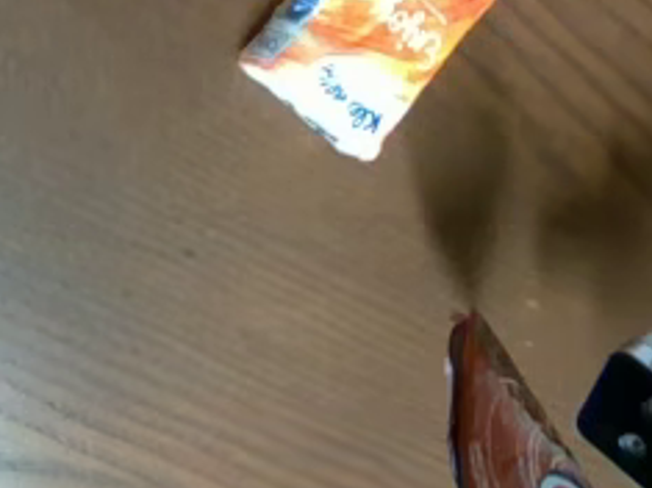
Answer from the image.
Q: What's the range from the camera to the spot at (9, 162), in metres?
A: roughly 0.287 m
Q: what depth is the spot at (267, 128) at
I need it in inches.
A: roughly 12.5 in
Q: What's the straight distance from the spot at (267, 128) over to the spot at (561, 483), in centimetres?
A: roughly 15.1 cm
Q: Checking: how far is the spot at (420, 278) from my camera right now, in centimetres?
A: roughly 36.0 cm
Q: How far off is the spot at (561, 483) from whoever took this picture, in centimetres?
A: roughly 24.8 cm
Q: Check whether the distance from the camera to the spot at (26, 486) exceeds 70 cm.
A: no
